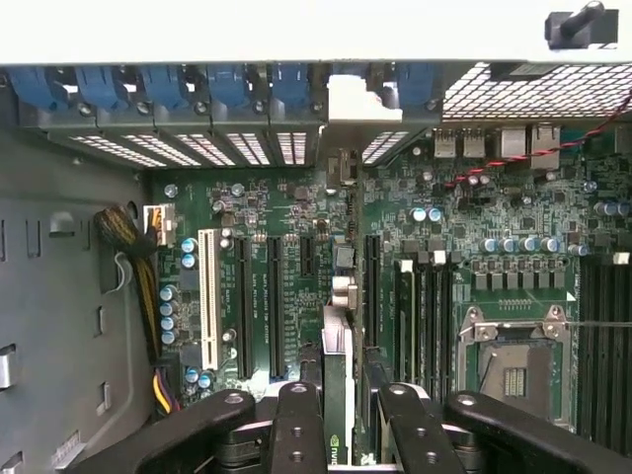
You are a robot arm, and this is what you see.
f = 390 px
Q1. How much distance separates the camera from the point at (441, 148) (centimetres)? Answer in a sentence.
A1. The point at (441, 148) has a depth from the camera of 23.2 cm.

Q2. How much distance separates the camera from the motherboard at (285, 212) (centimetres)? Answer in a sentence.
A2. The motherboard at (285, 212) has a depth from the camera of 24.6 cm.

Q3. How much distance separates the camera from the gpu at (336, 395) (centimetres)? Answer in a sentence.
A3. The gpu at (336, 395) has a depth from the camera of 13.7 cm.

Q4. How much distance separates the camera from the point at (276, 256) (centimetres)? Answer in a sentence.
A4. The point at (276, 256) has a depth from the camera of 24.1 cm.

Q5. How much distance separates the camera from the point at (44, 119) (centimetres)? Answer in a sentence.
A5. The point at (44, 119) has a depth from the camera of 13.4 cm.

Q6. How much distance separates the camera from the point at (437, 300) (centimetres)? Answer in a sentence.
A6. The point at (437, 300) has a depth from the camera of 25.1 cm.

